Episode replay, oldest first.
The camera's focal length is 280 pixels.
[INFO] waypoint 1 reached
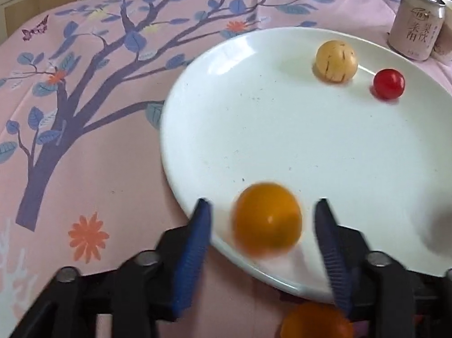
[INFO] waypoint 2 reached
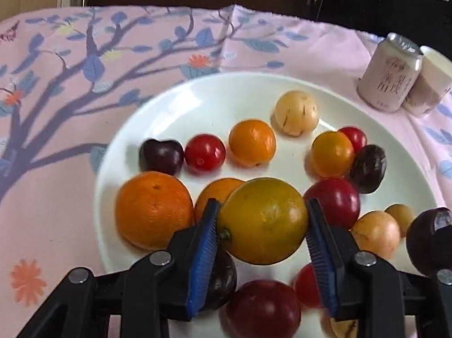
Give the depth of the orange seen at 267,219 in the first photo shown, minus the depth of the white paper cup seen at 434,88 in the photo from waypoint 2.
-0.190 metres
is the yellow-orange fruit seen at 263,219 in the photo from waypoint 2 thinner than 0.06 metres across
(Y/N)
Y
